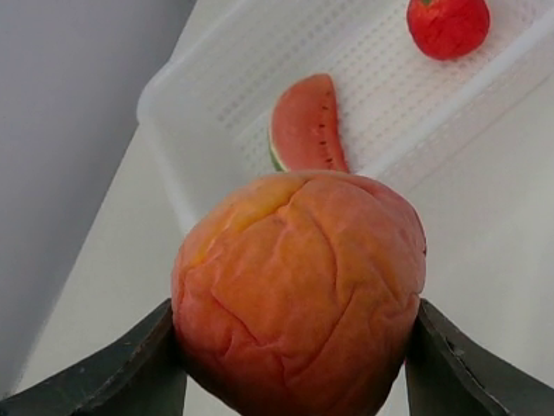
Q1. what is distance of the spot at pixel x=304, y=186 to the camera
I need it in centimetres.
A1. 12.5cm

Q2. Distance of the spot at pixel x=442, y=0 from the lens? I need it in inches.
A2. 17.3in

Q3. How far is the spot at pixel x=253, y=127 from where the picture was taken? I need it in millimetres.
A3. 586mm

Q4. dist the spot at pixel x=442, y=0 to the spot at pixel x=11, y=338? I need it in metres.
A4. 0.623m

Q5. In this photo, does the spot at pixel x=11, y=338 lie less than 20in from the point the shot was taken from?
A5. no

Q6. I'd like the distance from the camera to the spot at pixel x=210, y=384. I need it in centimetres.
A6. 11.5cm

